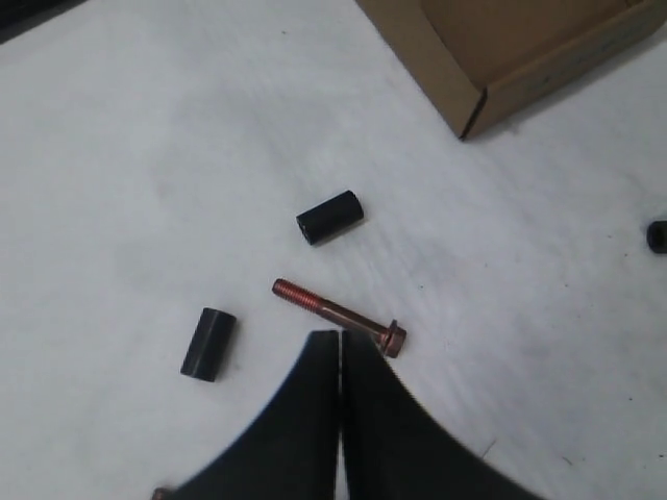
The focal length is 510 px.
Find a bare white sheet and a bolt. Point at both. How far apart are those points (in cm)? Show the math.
Bare white sheet: at (172, 129), depth ≈ 30.0 cm
Bolt: at (390, 338), depth ≈ 25.5 cm
Gap in the image plane ≈ 16.5 cm
Depth gap = 30.0 - 25.5 = 4.5 cm
Distance = √(gap in the image plane² + depth gap²) = √(16.5² + 4.5²) = 17.1 cm
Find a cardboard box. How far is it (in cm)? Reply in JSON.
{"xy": [485, 57], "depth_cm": 31.8}
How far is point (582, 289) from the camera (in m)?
0.279
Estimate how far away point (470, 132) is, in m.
0.292
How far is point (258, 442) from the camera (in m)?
0.073
